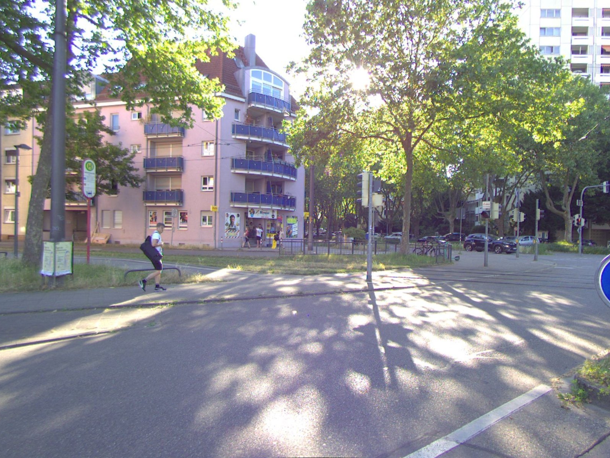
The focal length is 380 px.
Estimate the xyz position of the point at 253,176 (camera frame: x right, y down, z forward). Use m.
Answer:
(-4.69, -4.59, 34.59)

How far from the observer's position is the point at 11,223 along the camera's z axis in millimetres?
37689

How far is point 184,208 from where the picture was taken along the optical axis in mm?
31797

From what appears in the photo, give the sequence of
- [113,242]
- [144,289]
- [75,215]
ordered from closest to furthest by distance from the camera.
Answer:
[144,289] < [113,242] < [75,215]

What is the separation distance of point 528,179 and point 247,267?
158 feet

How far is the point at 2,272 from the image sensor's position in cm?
1050

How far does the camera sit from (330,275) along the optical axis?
12845 millimetres

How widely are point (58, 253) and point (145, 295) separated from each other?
356 centimetres

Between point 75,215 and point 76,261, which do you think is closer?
point 76,261

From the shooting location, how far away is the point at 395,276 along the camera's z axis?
42.0 ft

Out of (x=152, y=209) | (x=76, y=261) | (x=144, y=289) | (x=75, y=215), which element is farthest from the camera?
(x=75, y=215)

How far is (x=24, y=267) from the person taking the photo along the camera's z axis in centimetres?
1129

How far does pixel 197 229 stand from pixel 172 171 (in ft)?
18.2

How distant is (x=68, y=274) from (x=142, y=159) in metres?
23.6

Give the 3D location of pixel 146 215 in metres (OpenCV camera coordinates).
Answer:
(-13.60, -1.08, 32.99)

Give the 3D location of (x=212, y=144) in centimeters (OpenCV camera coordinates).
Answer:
(-749, -655, 3088)

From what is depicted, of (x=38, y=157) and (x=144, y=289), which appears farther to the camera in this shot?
(x=38, y=157)

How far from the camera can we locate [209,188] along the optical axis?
3097 cm

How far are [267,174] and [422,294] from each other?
26.1 m

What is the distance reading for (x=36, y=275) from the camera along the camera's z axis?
10851 mm

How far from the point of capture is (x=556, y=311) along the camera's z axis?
24.3 ft

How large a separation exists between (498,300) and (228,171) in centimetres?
2606
